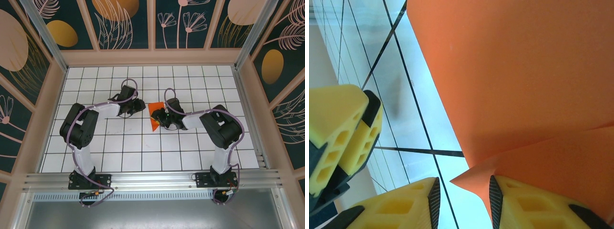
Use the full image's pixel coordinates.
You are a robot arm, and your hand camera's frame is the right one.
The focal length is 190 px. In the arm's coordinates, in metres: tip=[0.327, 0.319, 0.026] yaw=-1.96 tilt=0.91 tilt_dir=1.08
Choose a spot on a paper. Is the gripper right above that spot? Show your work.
Paper: pixel (523, 80)
Spot straight below the gripper: (478, 178)
Gap right in the image ≈ 0.017 m
Gap up in the image ≈ 0.053 m
Image right, in the arm's axes = (cos(yaw), sin(yaw)) = (cos(-1.96), sin(-1.96)) = (-0.379, -0.925)
Image up, in the arm's axes = (-sin(yaw), cos(yaw)) = (0.925, -0.379)
Move = gap right * image right + gap up * image up = 0.017 * (-0.379, -0.925) + 0.053 * (0.925, -0.379) = (0.043, -0.036) m
New position = tip + move = (0.327, 0.319) + (0.043, -0.036) = (0.370, 0.283) m
Length of the move = sqrt(0.043^2 + (-0.036)^2) = 0.056 m
Lined up (within 0.02 m)? 0.056 >= 0.02, so no
